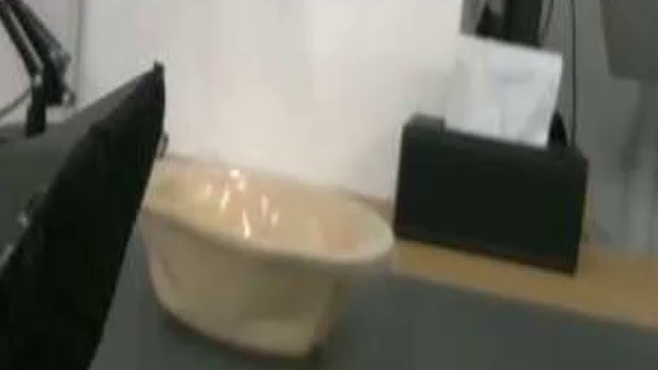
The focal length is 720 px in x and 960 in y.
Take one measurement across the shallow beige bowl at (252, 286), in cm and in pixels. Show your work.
Actual span ≈ 13.0 cm
Edge pixels: (237, 348), (280, 176)
Span in the image = √((280 − 237)² + (348 − 176)²) = 177 px
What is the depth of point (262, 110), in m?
0.98
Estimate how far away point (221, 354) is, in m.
0.47
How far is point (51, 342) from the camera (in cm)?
9.1
